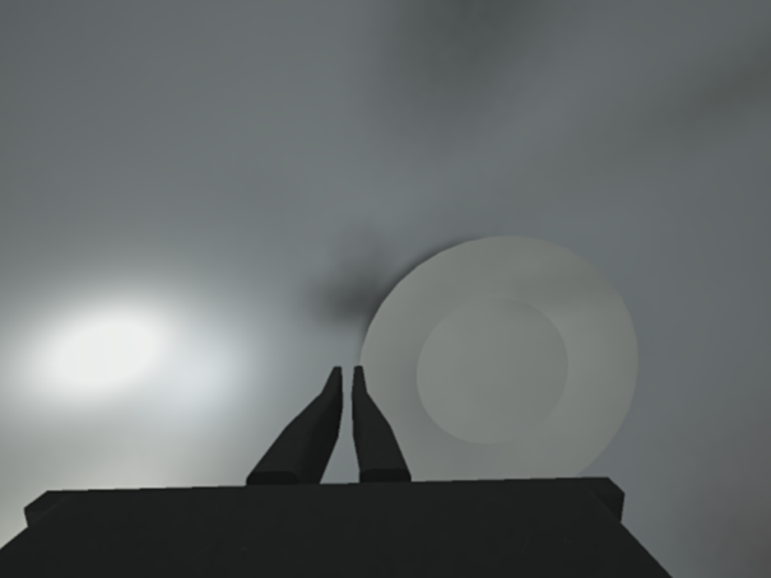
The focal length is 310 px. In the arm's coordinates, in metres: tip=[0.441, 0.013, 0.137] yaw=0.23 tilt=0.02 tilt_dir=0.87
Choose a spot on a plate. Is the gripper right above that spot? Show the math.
Plate: pixel (502, 362)
Spot straight below the gripper: (353, 340)
Offset right in the image ≈ 0.109 m
Offset up in the image ≈ -0.018 m
Image right, in the arm's axes = (cos(yaw), sin(yaw)) = (cos(0.23), sin(0.23)) = (0.974, 0.228)
Image up, in the arm's axes = (-sin(yaw), cos(yaw)) = (-0.228, 0.974)
Move = offset right * image right + offset up * image up = 0.109 * (0.974, 0.228) + (-0.018) * (-0.228, 0.974) = (0.110, 0.007) m
Goal = tip + move = (0.441, 0.013) + (0.110, 0.007) = (0.551, 0.020) m
Distance to move = sqrt(0.110^2 + 0.007^2) = 0.110 m
Lined up (within 0.02 m)? 0.110 >= 0.02, so no
